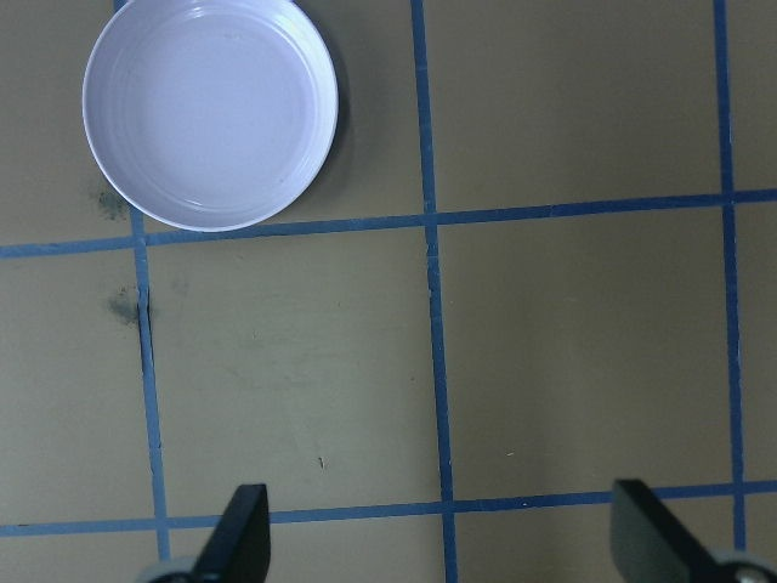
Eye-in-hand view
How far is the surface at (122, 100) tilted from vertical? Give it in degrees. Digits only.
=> 63
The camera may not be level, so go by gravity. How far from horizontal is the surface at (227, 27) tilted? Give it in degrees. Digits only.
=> 9
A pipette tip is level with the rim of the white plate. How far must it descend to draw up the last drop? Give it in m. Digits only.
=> 0.023
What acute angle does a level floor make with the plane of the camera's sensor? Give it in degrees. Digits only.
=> 3
